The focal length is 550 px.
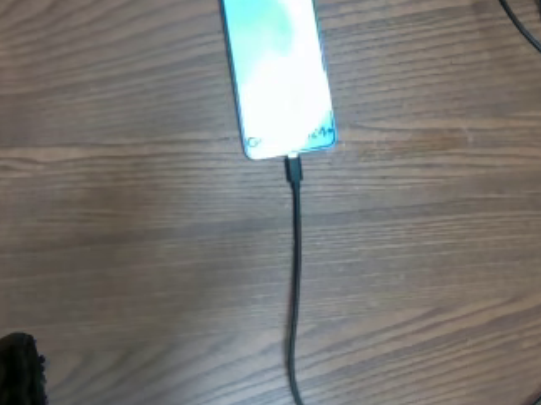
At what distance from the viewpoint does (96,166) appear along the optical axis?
43.0 cm

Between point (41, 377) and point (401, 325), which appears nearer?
point (41, 377)

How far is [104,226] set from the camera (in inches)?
17.04

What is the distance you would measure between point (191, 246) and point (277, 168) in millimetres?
93

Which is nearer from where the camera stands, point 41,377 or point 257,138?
point 41,377

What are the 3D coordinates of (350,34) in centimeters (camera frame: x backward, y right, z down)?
(-45.0, 6.8, -14.2)

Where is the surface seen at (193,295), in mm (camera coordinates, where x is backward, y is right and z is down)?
(-444, -61, 74)

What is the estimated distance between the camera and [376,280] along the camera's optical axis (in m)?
0.46

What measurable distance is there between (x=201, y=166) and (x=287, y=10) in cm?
14.4

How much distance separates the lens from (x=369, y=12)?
1.478 feet

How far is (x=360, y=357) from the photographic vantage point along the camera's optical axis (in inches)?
18.30

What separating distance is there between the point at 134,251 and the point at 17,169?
0.11 m

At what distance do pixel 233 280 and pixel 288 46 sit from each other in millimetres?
195

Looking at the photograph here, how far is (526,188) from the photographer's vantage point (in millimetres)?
476

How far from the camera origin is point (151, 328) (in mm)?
442

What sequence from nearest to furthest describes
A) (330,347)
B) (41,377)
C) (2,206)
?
1. (41,377)
2. (2,206)
3. (330,347)

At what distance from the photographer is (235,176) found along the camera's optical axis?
1.454ft

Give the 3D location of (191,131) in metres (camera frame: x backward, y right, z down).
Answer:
(-0.437, -0.062, -0.057)

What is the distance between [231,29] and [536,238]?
32.5cm

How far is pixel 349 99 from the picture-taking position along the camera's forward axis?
1.483ft

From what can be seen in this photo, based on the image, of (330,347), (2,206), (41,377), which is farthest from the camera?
(330,347)

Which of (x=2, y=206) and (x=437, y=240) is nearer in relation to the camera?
(x=2, y=206)

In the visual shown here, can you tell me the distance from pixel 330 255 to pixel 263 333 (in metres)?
0.08
